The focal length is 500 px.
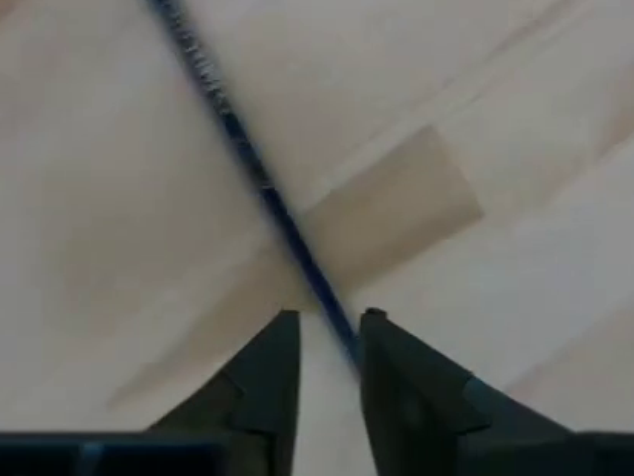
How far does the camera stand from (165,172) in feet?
0.409

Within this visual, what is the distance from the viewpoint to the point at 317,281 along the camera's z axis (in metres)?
0.136

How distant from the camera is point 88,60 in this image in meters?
0.117

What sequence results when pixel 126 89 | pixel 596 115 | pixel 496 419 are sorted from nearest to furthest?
pixel 496 419 → pixel 126 89 → pixel 596 115

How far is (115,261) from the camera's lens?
0.126m

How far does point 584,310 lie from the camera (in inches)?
6.11

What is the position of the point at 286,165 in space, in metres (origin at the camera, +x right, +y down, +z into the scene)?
(-0.008, -0.019, 0.130)

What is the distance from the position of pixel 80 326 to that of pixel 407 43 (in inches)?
4.45

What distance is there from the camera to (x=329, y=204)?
0.134 m

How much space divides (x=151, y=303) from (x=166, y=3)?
0.075m

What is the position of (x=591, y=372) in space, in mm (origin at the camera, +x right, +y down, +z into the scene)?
(87, 43, 160)

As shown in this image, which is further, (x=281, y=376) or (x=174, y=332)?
(x=174, y=332)

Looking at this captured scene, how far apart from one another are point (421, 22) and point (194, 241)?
8.2cm

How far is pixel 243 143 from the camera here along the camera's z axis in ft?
0.412

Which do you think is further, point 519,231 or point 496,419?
point 519,231

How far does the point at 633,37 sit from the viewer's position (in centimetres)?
14.2

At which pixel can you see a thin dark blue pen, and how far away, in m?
(234, 140), 0.125 m

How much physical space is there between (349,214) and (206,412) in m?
0.083
